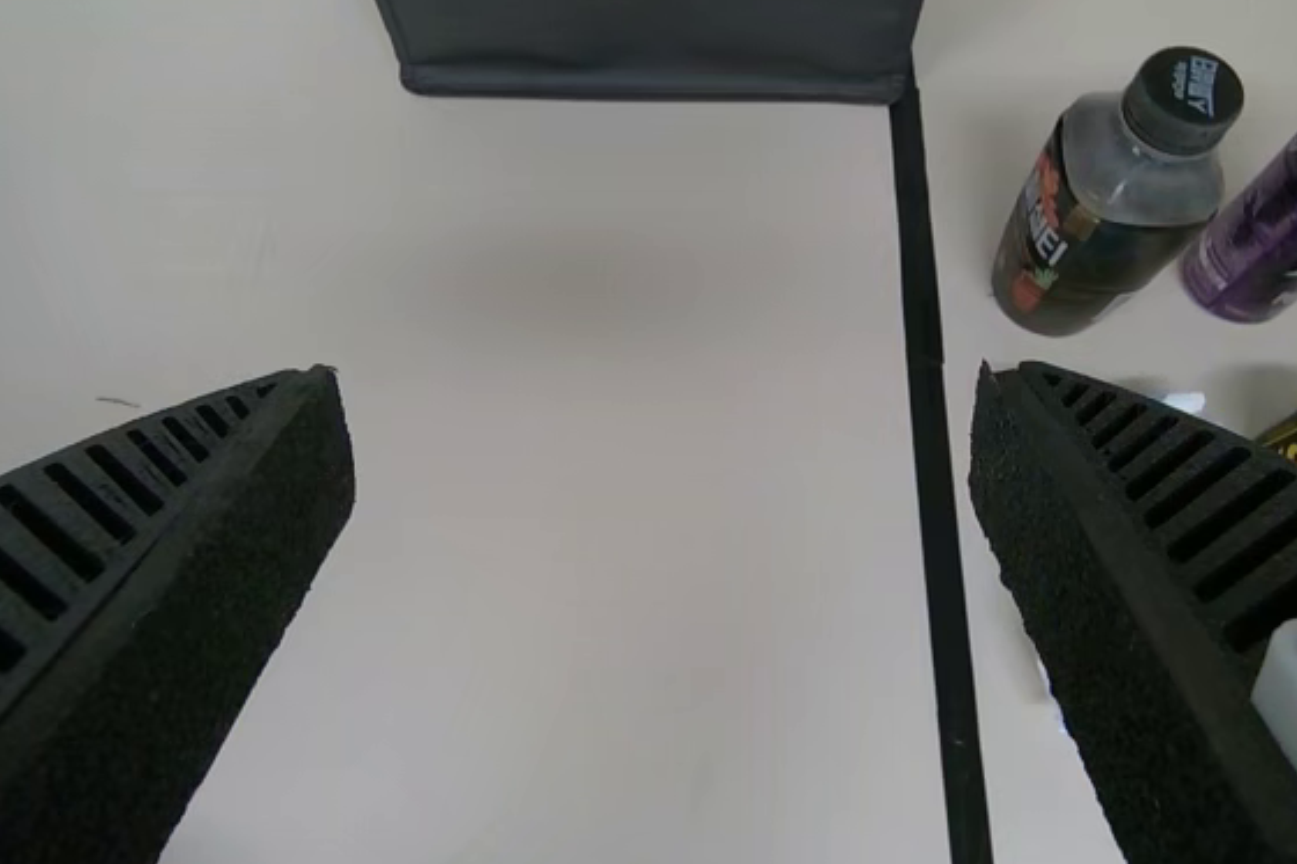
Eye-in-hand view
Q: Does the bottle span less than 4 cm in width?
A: No.
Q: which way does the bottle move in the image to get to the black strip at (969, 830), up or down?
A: Down.
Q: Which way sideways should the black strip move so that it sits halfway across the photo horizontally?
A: Left.
